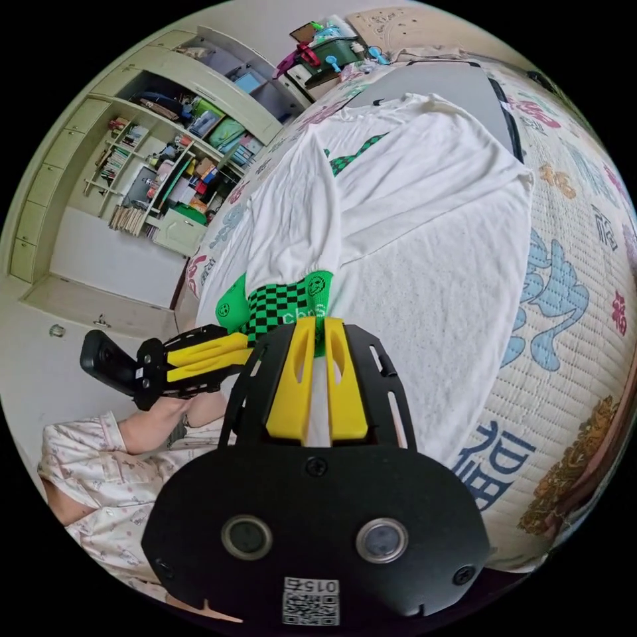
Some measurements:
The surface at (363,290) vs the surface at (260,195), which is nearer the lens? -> surface at (363,290)
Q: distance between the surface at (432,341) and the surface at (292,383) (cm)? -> 15.1
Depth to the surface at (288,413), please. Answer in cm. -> 6.5
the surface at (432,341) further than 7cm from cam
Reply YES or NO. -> YES
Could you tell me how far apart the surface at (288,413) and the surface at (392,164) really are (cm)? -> 34.0
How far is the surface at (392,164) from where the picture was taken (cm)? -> 21.2
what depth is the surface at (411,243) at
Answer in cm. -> 18.9
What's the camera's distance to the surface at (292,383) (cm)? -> 7.6
